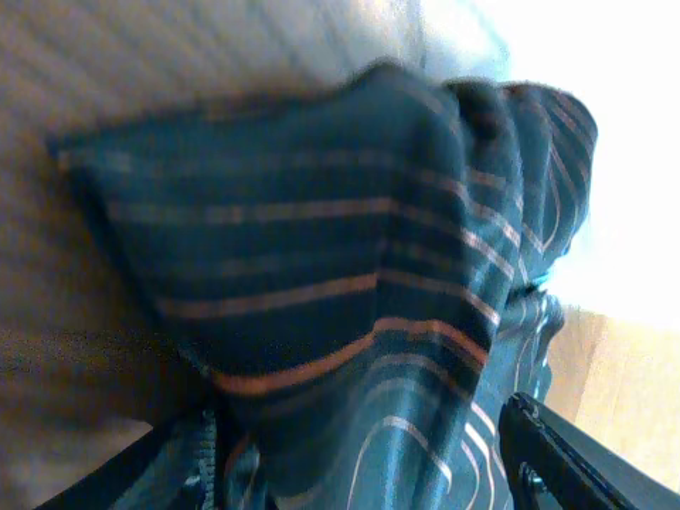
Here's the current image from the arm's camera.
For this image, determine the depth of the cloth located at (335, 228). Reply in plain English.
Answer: Roughly 8.2 cm.
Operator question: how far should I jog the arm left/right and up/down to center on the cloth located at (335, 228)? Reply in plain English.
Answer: Shift 0.4 cm left and 4.1 cm up.
